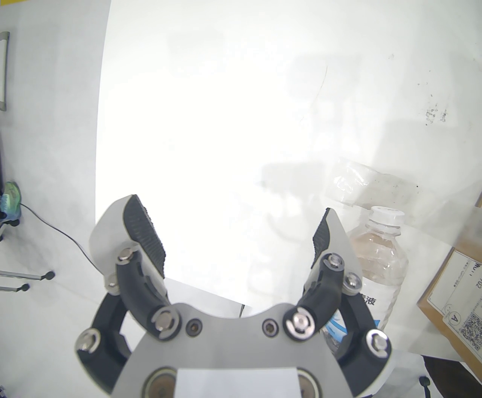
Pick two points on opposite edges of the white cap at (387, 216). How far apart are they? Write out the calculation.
Physical size ≈ 3.1 cm
Edge pixels: (370, 212), (404, 220)
Size in pixels = √((404 - 370)² + (220 - 212)²) = 35 px
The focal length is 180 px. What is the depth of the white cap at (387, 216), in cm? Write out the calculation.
Distance = focal length · physical size / size in pixels = 180 · 3.1 / 35 = 15.9 cm
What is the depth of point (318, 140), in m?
0.201
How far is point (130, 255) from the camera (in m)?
0.085
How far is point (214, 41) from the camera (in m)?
0.196
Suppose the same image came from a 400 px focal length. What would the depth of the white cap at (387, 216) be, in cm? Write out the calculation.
Distance = focal length · physical size / size in pixels = 400 · 3.1 / 35 = 35.4 cm
